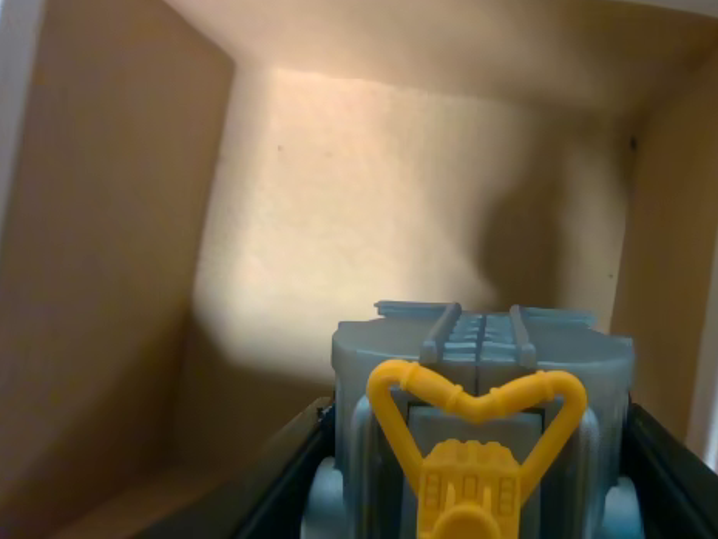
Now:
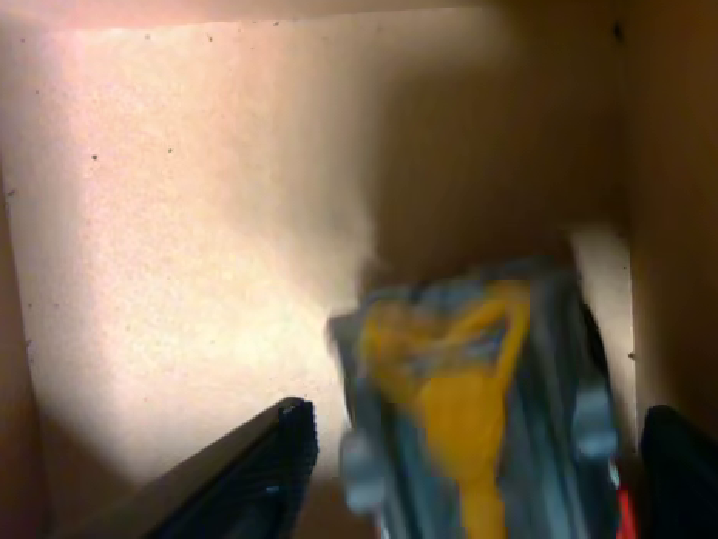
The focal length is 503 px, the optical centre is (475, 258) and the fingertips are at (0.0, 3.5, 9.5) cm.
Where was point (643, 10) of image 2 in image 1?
[653, 134]
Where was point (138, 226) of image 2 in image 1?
[294, 197]
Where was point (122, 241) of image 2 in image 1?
[281, 206]
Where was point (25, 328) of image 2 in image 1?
[201, 247]
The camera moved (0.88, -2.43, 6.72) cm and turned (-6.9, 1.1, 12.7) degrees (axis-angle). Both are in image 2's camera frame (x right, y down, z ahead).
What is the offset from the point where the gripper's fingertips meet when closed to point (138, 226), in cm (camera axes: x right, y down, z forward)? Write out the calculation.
Match in image 1: (294, 197)
Lens distortion: small
With the camera's turn undone = (294, 197) rotated by (6.9, -1.1, -12.7) degrees = (264, 178)
Disparity in x = 264 - 138 = 126 px
Pixels from centre = 264 - 475 = -211 px
Depth = (focal length · move right - pixels from centre · move ahead) / disparity = (503 · 0.88 - (-211) · 6.72) / 126 = (442.64 - (-1417.92)) / 126 = 1860.56 / 126 = 14.8 cm
Right of the camera ≈ -10.1 cm
Down from the camera ≈ -1.0 cm
Offset = (right, down, depth) - fingertips = (-10.1, -1.0, 14.8) - (0.0, 3.5, 9.5) = (-10.1, -4.5, 5.3) cm
Would closing now pinch that exact spot? no
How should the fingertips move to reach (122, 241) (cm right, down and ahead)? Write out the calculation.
Match in image 1: (281, 206)
Lens distortion: small
With the camera's turn undone = (281, 206) rotated by (6.9, -1.1, -12.7) degrees = (253, 190)
Disparity in x = 253 - 122 = 131 px
Pixels from centre = 253 - 475 = -222 px
Depth = (focal length · move right - pixels from centre · move ahead) / disparity = (503 · 0.88 - (-222) · 6.72) / 131 = (442.64 - (-1491.84)) / 131 = 1934.48 / 131 = 14.8 cm
Right of the camera = (x - centre x) · depth / focal length = (122 - 475) · 14.8 / 503 = -10.4 cm
Down from the camera = (y - centre y) · depth / focal length = (241 - 258) · 14.8 / 503 = -0.5 cm
Offset = (right, down, depth) - fingertips = (-10.4, -0.5, 14.8) - (0.0, 3.5, 9.5) = (-10.4, -4.0, 5.3) cm
Would closing now pinch that exact spot? no
